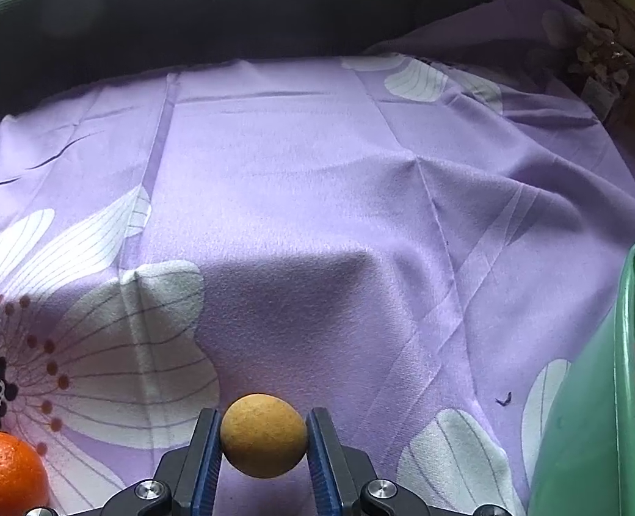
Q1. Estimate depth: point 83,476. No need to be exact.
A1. I'd estimate 0.11 metres.

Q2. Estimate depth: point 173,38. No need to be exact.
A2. I'd estimate 0.37 metres.

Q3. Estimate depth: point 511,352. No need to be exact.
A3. I'd estimate 0.15 metres.

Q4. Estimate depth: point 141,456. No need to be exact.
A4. I'd estimate 0.12 metres.

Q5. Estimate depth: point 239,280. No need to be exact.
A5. I'd estimate 0.14 metres.

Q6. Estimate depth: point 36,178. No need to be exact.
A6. I'd estimate 0.23 metres.

